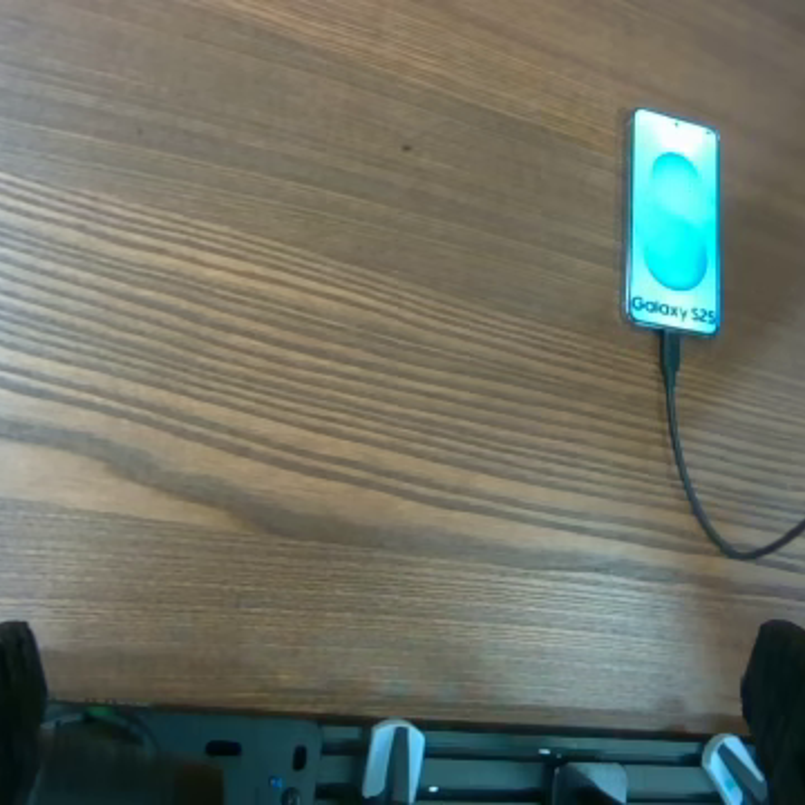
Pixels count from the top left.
Operator: How much further along its pointing direction must the tool tip go to reach the level of the phone? Tell me briefly.
Robot: 0.405 m more.
Operator: How much left-right adjustment before the fingers are lined up with the phone? Tell me briefly.
Robot: Estimate: 0.176 m to the right.
